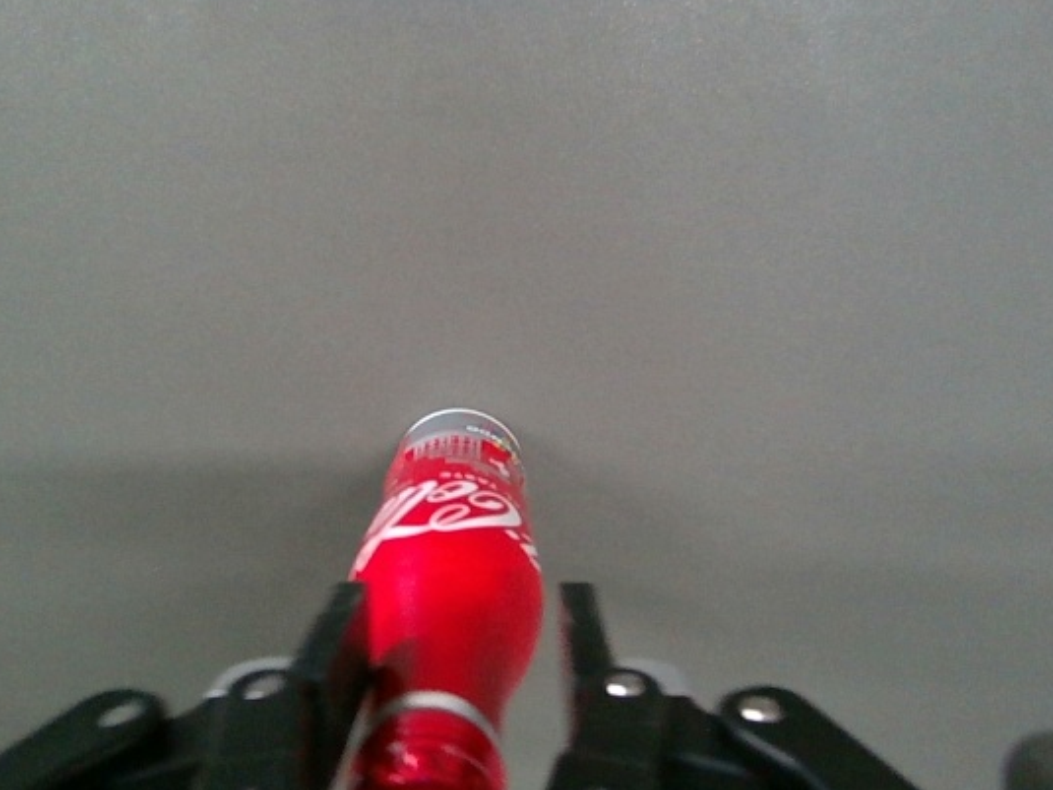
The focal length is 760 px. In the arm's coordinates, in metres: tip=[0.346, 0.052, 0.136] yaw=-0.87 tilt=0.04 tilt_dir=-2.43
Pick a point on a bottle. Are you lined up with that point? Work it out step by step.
Bottle: pixel (451, 548)
Spot straight below the gripper: (455, 622)
Gap right in the image ≈ -0.002 m
Gap up in the image ≈ 0.011 m
Image right, in the arm's axes = (cos(yaw), sin(yaw)) = (cos(-0.87), sin(-0.87)) = (0.645, -0.764)
Image up, in the arm's axes = (-sin(yaw), cos(yaw)) = (0.764, 0.645)
Move = gap right × image right + gap up × image up = -0.002 × (0.645, -0.764) + 0.011 × (0.764, 0.645) = (0.007, 0.009) m
Goal = tip + move = (0.346, 0.052) + (0.007, 0.009) = (0.353, 0.061) m
Distance to move = √(0.007² + 0.009²) = 0.011 m
Lined up (within 0.02 m)? 0.011 < 0.02, so yes
